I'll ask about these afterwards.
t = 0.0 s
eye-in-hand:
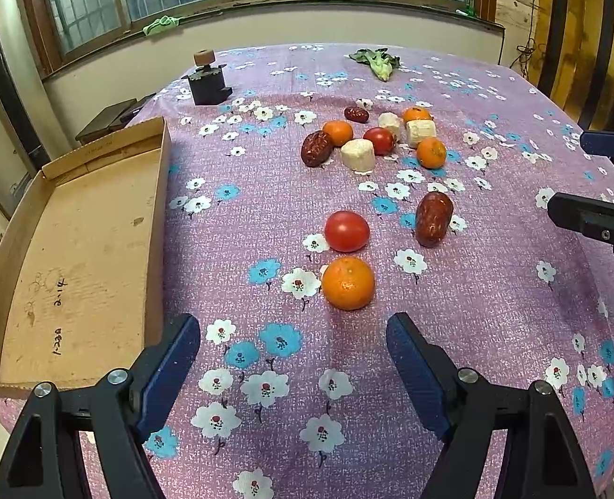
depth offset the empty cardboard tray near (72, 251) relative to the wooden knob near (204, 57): -0.148 m.
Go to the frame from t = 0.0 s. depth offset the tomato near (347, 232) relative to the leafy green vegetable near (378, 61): -0.259 m.
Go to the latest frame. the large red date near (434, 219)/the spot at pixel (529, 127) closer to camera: The large red date near (434, 219).
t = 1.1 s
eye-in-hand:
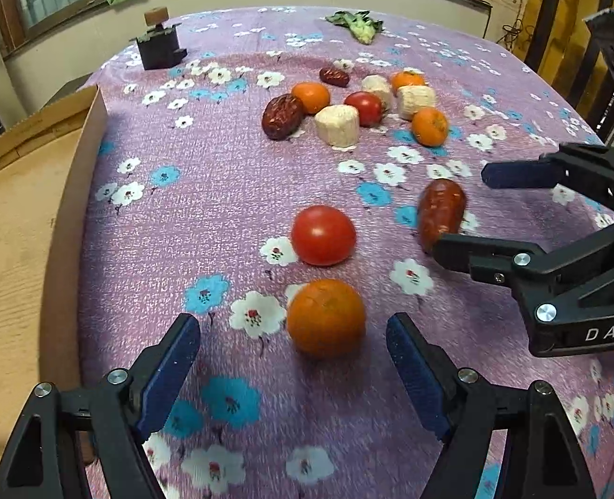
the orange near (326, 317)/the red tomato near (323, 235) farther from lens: The red tomato.
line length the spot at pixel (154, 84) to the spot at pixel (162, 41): 0.075 m.
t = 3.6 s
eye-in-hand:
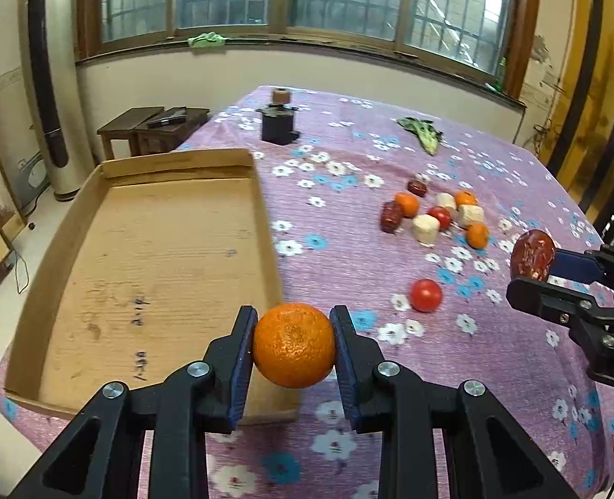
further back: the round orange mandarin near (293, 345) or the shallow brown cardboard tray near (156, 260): The shallow brown cardboard tray.
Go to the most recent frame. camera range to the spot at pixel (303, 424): 0.167 m.
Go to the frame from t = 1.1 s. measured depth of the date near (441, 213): 0.145 m.
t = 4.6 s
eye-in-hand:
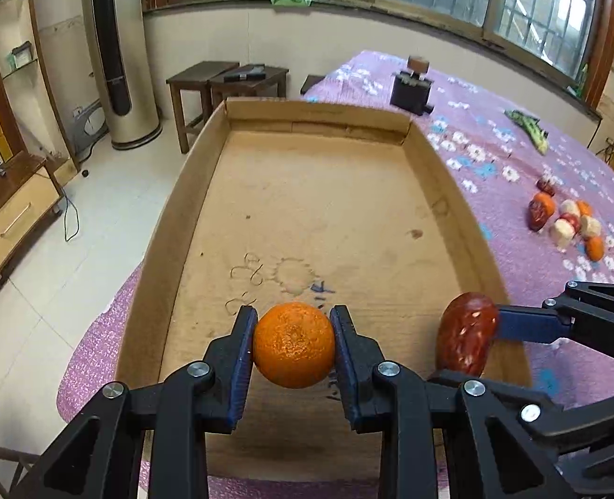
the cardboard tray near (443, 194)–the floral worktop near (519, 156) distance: 0.248 m.
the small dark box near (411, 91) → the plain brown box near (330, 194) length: 0.265 m.
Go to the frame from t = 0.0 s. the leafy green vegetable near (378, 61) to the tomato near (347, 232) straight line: 0.445 m.
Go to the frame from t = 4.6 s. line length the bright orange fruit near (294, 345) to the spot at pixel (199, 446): 0.049 m.
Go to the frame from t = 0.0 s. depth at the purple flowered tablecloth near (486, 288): 0.185 m.
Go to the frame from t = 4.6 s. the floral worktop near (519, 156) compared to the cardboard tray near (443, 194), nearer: The cardboard tray.
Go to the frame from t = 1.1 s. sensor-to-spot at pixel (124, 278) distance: 0.139 m.
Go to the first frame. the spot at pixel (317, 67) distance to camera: 0.499 m.
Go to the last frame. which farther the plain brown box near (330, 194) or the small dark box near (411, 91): The small dark box.
